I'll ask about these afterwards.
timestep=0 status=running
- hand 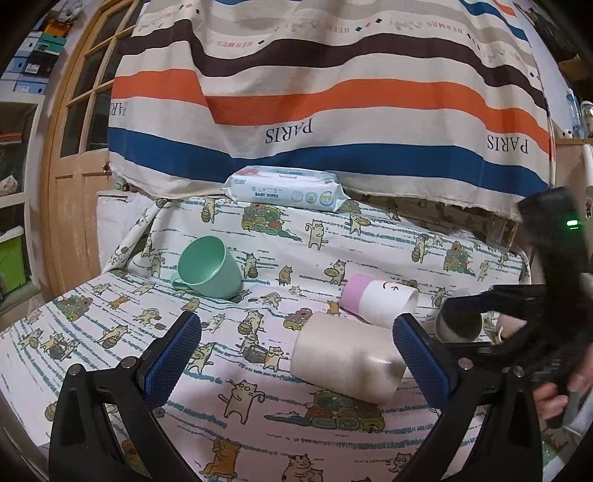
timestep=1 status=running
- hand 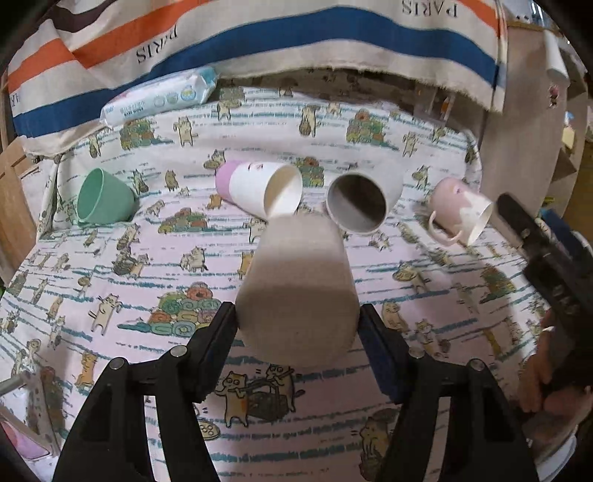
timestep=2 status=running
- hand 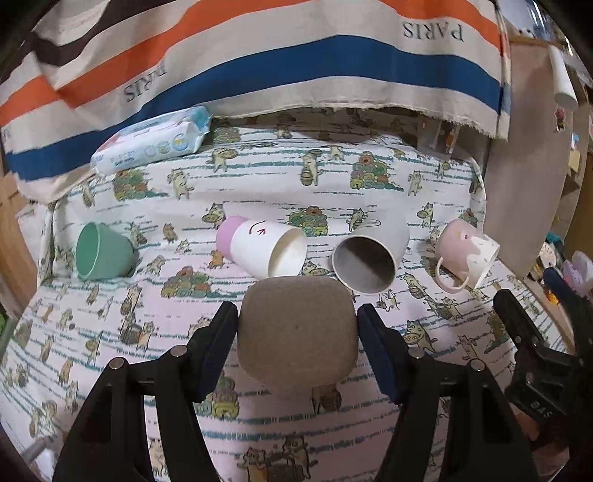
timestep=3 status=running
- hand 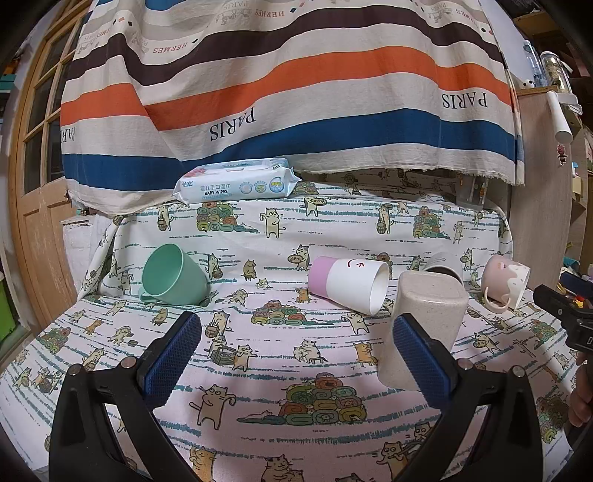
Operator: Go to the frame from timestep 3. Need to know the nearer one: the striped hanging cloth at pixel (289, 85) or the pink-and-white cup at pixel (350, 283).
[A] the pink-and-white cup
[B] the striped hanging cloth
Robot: [A] the pink-and-white cup
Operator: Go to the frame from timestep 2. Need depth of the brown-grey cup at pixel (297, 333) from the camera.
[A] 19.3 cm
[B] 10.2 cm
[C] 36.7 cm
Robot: [B] 10.2 cm
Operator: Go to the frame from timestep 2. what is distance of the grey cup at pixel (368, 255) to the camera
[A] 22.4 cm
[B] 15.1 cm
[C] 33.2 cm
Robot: [C] 33.2 cm
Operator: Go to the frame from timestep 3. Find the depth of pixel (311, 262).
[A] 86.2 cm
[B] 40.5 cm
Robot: [B] 40.5 cm
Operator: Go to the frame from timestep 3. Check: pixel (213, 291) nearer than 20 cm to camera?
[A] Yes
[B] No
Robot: [B] No
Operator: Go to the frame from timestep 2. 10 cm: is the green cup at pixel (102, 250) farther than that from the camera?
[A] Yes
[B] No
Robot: [A] Yes
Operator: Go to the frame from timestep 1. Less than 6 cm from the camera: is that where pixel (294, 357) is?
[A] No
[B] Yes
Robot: [A] No
